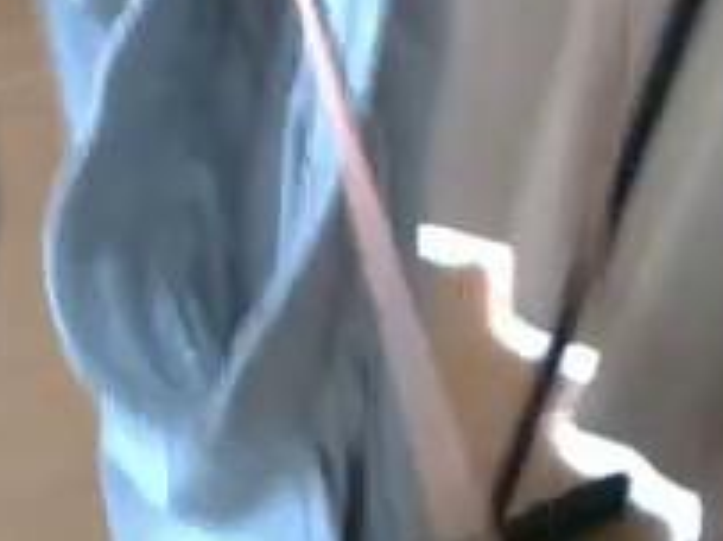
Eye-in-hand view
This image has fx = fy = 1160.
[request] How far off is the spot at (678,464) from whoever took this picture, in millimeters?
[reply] 1068 mm.
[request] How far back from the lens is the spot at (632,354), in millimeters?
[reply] 1093 mm.
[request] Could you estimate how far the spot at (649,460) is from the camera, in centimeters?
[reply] 111.3 cm.
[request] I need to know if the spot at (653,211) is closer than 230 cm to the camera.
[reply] Yes.
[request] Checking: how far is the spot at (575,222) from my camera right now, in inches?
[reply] 42.4 in.
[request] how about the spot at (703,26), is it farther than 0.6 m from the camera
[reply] Yes.
